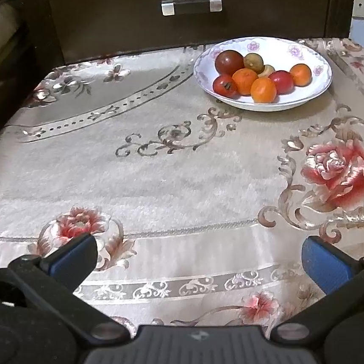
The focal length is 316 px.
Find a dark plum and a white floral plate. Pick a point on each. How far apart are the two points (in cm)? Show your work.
Dark plum: at (229, 62), depth ≈ 38.7 cm
White floral plate: at (317, 63), depth ≈ 39.5 cm
Difference in the image plane ≈ 12.2 cm
Depth difference = 39.5 − 38.7 = 0.8 cm
Straight-line distance = √(difference in the image plane² + depth difference²) = √(12.2² + 0.8²) = 12.2 cm
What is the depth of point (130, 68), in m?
0.462
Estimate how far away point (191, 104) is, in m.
0.394
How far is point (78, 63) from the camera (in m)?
0.480
